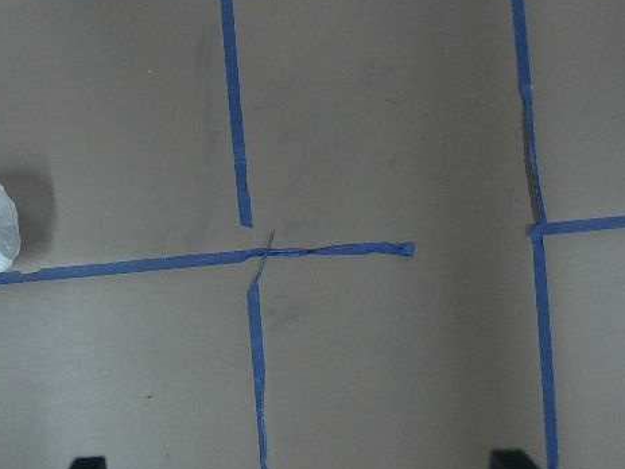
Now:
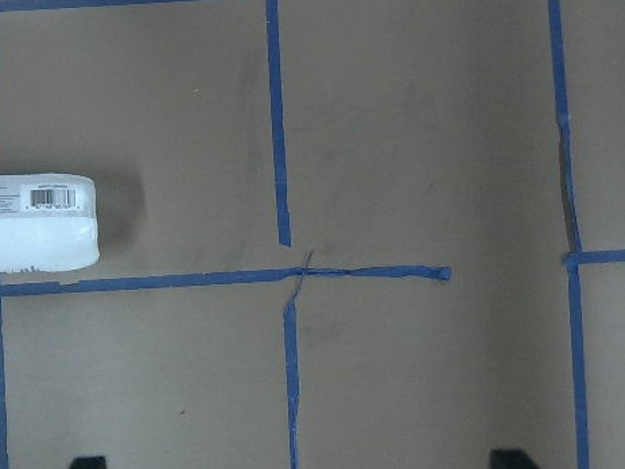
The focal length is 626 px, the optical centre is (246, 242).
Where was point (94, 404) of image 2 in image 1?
[61, 392]
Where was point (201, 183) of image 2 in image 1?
[159, 166]
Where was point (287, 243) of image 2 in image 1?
[248, 223]
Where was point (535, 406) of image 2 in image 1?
[502, 379]
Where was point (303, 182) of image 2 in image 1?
[263, 162]
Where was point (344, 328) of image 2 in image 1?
[308, 307]
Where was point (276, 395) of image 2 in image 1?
[243, 376]
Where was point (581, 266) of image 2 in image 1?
[546, 236]
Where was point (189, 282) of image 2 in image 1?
[151, 266]
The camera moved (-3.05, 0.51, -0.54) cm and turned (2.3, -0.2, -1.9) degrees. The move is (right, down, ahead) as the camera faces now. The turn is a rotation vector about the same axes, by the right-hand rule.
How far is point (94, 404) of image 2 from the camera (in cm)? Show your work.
Match in image 1: (61, 392)
Lens distortion: small
Without the rotation = (61, 392) rotated by (-2.3, 0.2, 1.9) degrees = (56, 412)
Parallax in x = 56 - 94 = -38 px
Pixels from centre = 56 - 246 = -190 px
Depth = (focal length × move right - pixels from centre × move ahead) / parallax = (626 × (-3.05) - (-190) × (-0.54)) / (-38) = (-1909.3 - 102.6) / (-38) = -2011.9 / (-38) = 52.9 cm
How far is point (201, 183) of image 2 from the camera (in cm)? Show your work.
Match in image 1: (159, 166)
Lens distortion: small
Without the rotation = (159, 166) rotated by (-2.3, 0.2, 1.9) degrees = (164, 189)
Parallax in x = 164 - 201 = -37 px
Pixels from centre = 164 - 246 = -82 px
Depth = (focal length × move right - pixels from centre × move ahead) / parallax = (626 × (-3.05) - (-82) × (-0.54)) / (-37) = (-1909.3 - 44.28) / (-37) = -1953.58 / (-37) = 52.8 cm
